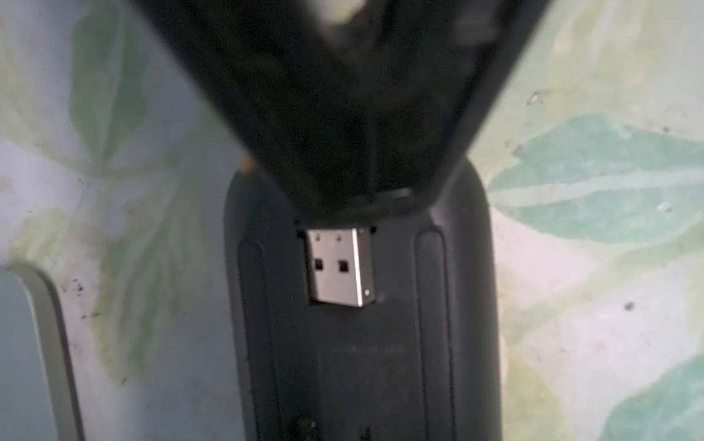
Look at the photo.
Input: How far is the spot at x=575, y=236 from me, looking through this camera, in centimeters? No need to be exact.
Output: Its depth is about 9 centimeters.
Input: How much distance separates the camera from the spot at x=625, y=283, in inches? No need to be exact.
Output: Depth: 3 inches.
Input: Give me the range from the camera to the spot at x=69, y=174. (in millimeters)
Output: 108 millimeters.
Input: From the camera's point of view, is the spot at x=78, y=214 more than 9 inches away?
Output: No
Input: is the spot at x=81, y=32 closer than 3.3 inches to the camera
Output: No
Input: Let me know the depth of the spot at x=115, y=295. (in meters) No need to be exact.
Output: Depth: 0.11 meters.
